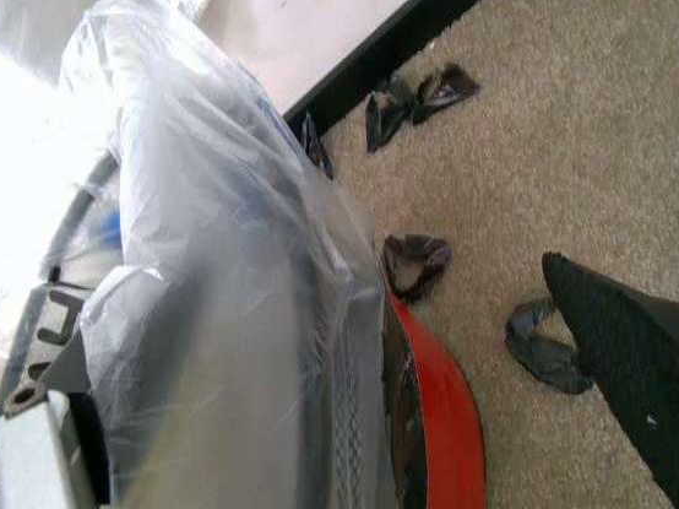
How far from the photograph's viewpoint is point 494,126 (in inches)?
14.98

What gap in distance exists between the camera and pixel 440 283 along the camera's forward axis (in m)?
0.374

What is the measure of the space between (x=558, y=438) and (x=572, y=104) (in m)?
0.208

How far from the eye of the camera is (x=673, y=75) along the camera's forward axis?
30.6 centimetres

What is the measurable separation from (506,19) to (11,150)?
55.5 centimetres

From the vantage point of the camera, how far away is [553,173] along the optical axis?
1.117ft

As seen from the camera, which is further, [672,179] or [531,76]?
[531,76]

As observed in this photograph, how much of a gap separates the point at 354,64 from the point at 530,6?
0.180 m

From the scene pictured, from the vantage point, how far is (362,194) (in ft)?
1.491

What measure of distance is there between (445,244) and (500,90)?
124mm

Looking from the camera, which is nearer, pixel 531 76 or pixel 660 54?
pixel 660 54

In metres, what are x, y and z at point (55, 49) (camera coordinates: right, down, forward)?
(-0.237, -0.128, 0.327)

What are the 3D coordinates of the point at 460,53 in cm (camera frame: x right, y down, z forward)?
(12.7, -15.8, 41.9)

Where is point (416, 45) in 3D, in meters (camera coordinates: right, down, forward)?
(0.085, -0.174, 0.444)

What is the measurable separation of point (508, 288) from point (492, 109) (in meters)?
0.135

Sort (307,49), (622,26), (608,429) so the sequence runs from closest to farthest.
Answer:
(608,429) < (622,26) < (307,49)

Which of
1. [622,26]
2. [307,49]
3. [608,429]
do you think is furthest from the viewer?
[307,49]

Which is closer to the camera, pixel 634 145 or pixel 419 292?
pixel 634 145

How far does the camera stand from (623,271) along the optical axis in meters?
0.295

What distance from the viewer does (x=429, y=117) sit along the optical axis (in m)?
0.424

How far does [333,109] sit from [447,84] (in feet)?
0.451

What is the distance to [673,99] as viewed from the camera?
0.302m

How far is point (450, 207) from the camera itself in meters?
0.387
